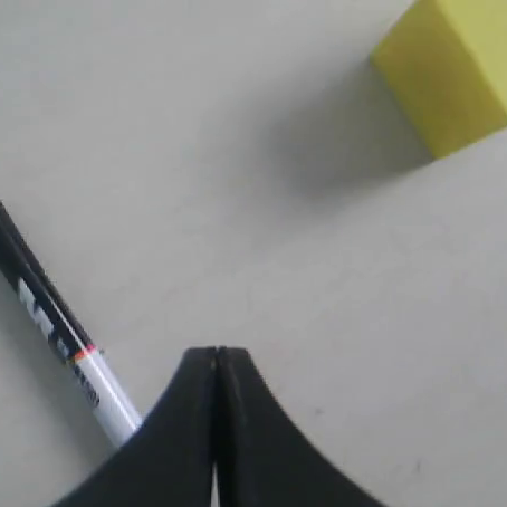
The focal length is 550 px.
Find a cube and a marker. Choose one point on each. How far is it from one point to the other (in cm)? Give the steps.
Cube: pixel (480, 61), depth ≈ 20.6 cm
Marker: pixel (51, 318), depth ≈ 22.5 cm
Gap in the image plane ≈ 19.2 cm
Depth gap = 22.5 − 20.6 = 1.9 cm
Total distance = √(gap in the image plane² + depth gap²) = √(19.2² + 1.9²) = 19.3 cm
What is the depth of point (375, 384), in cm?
25.3
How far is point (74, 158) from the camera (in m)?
0.25
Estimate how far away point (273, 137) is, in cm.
25.6
